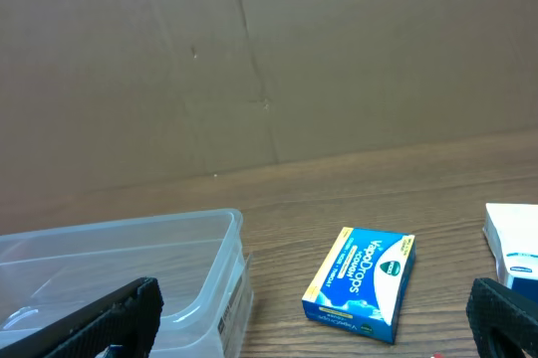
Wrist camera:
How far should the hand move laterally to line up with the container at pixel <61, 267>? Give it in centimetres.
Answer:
For the container at pixel <61, 267>: 27 cm left.
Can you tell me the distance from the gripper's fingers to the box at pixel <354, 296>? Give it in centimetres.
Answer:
Distance is 20 cm.
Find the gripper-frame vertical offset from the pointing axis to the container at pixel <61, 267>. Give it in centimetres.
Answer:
Move the gripper 16 cm down.
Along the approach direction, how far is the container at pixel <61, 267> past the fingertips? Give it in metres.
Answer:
About 0.20 m, forward only.
